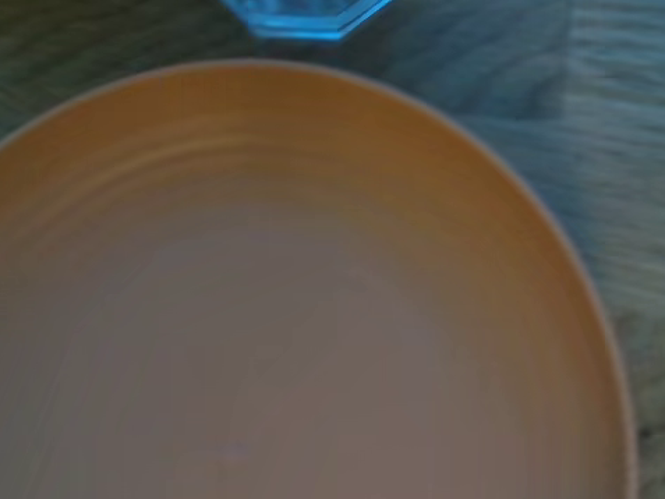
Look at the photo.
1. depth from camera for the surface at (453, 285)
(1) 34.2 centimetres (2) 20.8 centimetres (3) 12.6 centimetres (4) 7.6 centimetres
2
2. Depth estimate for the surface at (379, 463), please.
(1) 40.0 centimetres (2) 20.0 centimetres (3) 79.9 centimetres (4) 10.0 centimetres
2
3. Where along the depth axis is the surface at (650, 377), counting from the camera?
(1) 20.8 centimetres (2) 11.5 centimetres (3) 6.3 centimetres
1
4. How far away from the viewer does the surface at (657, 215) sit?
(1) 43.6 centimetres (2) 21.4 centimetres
2
